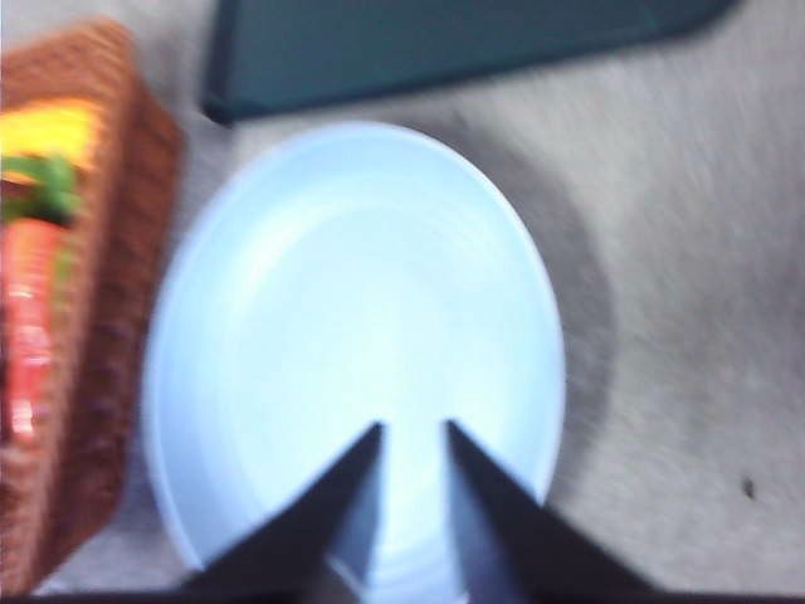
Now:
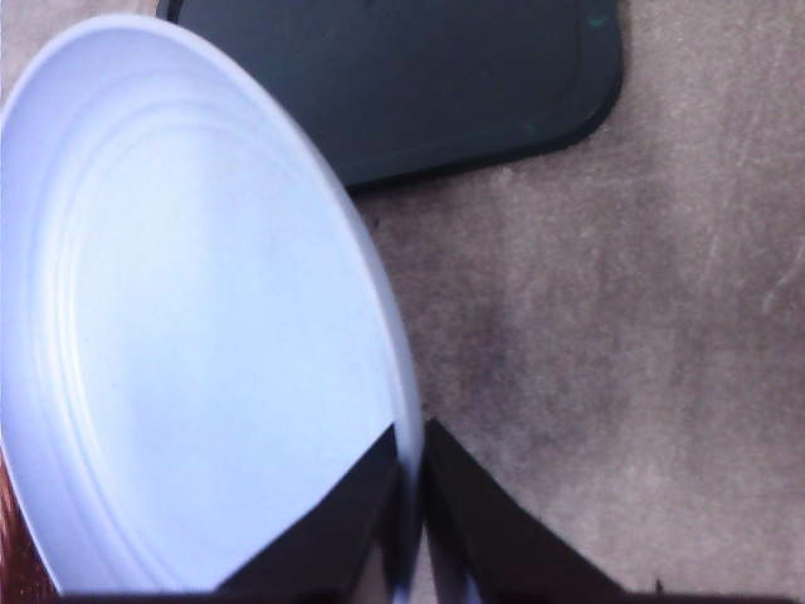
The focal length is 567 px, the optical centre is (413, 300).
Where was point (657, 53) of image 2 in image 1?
out of view
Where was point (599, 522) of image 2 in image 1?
[688, 421]
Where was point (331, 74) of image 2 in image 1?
out of view
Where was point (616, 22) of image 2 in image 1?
out of view
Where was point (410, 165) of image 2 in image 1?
[503, 53]
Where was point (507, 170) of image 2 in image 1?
[612, 61]
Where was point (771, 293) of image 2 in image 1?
out of view
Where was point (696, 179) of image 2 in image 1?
out of view
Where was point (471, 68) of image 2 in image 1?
out of view
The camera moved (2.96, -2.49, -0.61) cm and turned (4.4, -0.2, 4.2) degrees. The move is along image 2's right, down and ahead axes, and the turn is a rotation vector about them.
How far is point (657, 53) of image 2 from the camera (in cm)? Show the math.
Match in image 1: out of view, so can't triangulate
Depth by eye ≈ 19.0 cm
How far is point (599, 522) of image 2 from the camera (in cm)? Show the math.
Match in image 1: (688, 421)
Lens distortion: small
Without the rotation = (688, 421) rotated by (-4.4, 0.2, -4.2) degrees = (705, 446)
Parallax in x = 705 − 599 = 106 px
Pixels from centre = 705 − 413 = 292 px
Depth = (focal length × move right − pixels from centre × move ahead) ÷ parallax = (567 × 2.96 − 292 × (-0.61)) ÷ 106 = (1678.32 − (-178.12)) ÷ 106 = 1856.44 ÷ 106 = 17.5 cm
